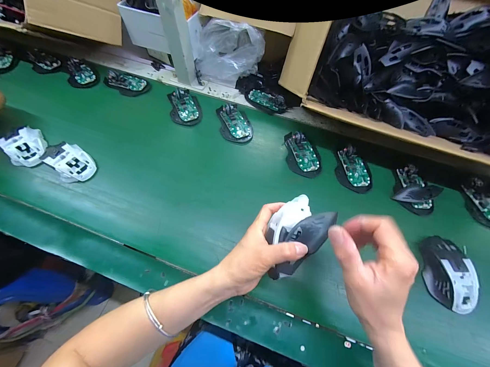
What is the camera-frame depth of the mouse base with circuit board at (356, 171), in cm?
44.9
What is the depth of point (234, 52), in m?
0.487
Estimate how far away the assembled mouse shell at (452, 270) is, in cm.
35.2
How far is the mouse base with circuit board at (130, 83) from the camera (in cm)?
55.2
